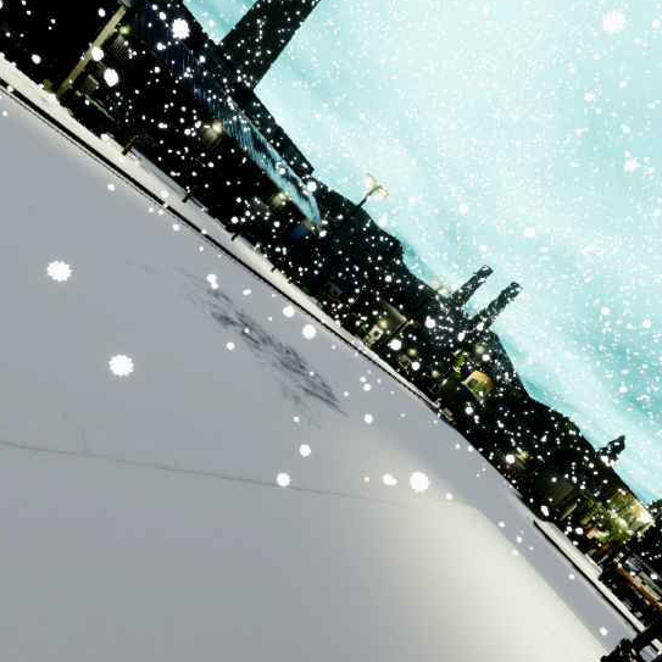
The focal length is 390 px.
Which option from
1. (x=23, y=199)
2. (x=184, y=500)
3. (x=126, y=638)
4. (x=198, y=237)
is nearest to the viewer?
(x=126, y=638)

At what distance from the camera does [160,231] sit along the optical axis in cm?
1337

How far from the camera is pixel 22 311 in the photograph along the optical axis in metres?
4.54

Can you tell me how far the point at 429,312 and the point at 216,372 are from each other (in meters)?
52.6

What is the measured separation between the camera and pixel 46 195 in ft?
26.5

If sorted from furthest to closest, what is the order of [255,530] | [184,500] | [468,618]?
[468,618] > [255,530] > [184,500]

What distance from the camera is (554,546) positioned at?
25360 mm

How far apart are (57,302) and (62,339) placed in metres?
0.87

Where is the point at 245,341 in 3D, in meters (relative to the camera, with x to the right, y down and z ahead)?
(-2.32, 0.30, 10.45)

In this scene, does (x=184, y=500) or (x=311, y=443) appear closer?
(x=184, y=500)

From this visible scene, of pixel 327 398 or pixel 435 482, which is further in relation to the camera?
pixel 435 482

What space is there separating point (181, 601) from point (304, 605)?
1.44 metres

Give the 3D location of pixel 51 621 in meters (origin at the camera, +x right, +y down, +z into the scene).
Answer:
(-1.59, 1.65, 2.17)

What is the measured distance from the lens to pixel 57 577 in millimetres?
2358

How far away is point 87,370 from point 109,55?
34251 millimetres

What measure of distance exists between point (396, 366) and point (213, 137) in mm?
29416

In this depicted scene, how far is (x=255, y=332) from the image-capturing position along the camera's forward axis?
39.7ft

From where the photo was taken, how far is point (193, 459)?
421 centimetres

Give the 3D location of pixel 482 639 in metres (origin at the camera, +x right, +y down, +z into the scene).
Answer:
(2.38, 4.87, 6.21)

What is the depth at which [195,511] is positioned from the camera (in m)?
3.69

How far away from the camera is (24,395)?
3595 millimetres

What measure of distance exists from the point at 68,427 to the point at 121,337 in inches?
108
